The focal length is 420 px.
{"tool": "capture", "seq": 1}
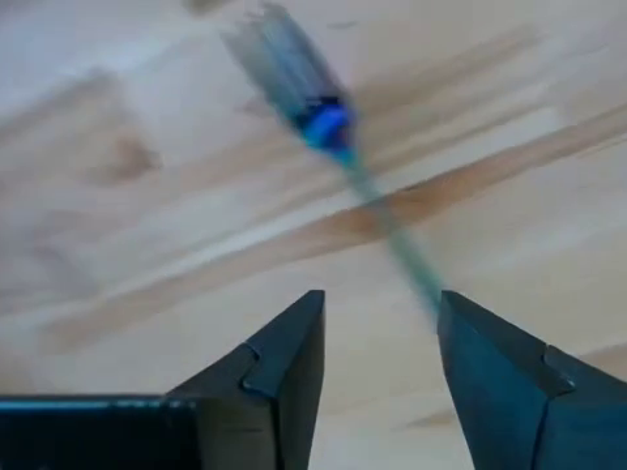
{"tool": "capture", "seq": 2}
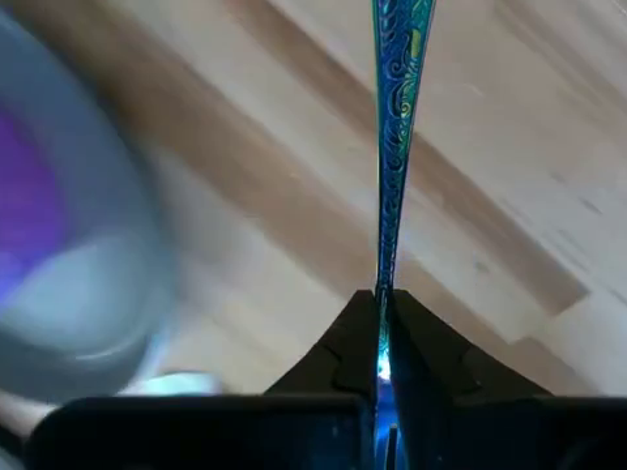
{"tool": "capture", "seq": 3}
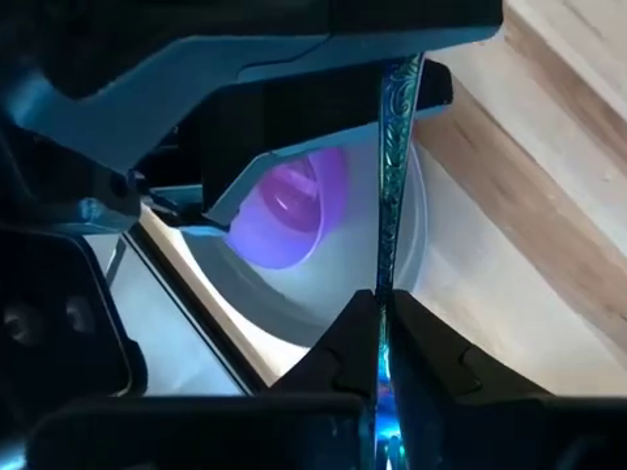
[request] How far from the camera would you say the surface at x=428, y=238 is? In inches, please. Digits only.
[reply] 11.3
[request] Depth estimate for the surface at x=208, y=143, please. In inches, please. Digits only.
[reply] 6.0
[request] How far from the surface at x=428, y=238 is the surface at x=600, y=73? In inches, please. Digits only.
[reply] 5.4
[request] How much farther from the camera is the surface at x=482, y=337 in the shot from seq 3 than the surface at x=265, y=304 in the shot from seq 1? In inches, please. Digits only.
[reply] 3.5
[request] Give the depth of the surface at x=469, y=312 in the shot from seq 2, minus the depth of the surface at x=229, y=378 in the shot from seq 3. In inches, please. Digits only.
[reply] -11.1
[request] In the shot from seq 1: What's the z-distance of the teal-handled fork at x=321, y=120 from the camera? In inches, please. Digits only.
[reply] 6.4
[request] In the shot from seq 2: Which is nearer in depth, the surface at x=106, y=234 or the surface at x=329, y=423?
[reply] surface at x=329, y=423
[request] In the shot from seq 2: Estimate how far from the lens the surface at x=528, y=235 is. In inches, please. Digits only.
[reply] 6.9
